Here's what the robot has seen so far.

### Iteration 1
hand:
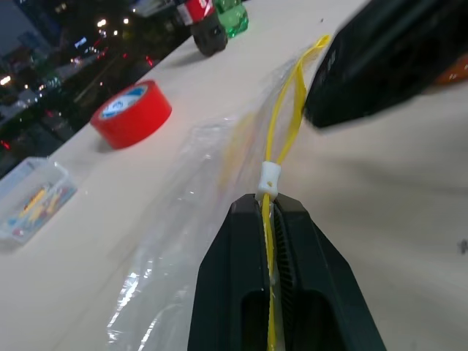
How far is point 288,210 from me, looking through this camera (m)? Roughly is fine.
0.08

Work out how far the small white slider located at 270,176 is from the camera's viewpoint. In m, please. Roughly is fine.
0.09

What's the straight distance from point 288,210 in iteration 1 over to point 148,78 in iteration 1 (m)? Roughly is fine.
0.58

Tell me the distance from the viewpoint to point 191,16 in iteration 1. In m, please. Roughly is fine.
0.44


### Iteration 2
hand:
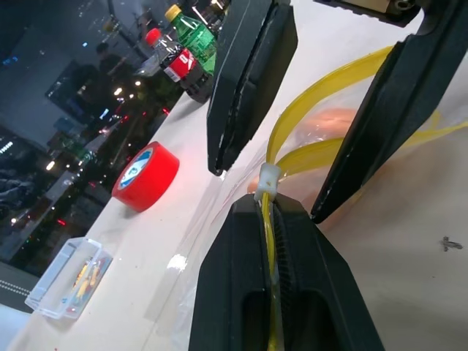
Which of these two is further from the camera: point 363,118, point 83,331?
point 83,331

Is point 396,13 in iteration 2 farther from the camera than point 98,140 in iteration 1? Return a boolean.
false

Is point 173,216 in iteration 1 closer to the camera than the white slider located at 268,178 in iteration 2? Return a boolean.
false


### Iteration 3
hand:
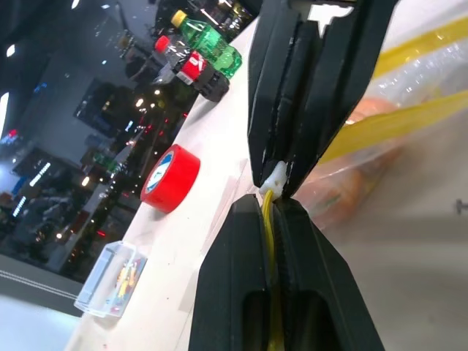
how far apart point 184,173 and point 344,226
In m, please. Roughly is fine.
0.30

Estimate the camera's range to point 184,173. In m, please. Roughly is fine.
0.44

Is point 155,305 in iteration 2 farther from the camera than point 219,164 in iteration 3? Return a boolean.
false

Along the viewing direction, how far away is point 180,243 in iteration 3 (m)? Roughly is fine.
0.36

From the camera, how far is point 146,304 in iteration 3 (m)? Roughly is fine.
0.35

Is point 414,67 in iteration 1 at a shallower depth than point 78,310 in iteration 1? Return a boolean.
true

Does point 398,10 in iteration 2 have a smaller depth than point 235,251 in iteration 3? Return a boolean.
false

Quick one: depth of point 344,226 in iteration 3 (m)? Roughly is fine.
0.18

